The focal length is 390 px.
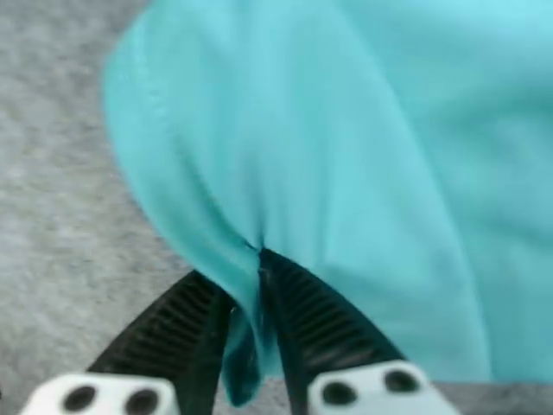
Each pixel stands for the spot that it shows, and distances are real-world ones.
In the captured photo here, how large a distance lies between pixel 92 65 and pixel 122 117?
0.013 m

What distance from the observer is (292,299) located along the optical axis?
10.1 cm

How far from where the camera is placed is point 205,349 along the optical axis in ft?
0.294

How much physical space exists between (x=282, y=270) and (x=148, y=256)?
41mm

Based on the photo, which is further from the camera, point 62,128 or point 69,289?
point 69,289

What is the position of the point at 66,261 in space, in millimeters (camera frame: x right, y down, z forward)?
(-65, 18, 125)

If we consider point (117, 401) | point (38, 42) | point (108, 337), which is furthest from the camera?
point (108, 337)

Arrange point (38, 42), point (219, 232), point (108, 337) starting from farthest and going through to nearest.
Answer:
point (108, 337) → point (219, 232) → point (38, 42)

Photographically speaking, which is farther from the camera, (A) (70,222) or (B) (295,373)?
(A) (70,222)

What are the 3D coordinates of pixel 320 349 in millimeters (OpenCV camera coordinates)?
(11, 32, 87)

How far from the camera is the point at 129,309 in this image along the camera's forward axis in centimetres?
13.3

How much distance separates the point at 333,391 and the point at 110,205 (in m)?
0.077

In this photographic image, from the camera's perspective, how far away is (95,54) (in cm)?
9.2

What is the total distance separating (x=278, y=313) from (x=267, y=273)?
0.016 metres

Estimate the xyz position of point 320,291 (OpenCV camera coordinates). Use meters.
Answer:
(0.013, 0.023, 0.104)

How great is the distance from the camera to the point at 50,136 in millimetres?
104

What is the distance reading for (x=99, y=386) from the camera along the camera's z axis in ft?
0.241

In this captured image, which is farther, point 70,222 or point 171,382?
point 70,222

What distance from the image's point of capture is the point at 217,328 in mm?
99

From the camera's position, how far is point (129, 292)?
12.8cm

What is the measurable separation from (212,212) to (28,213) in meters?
0.056

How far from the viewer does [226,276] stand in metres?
0.111
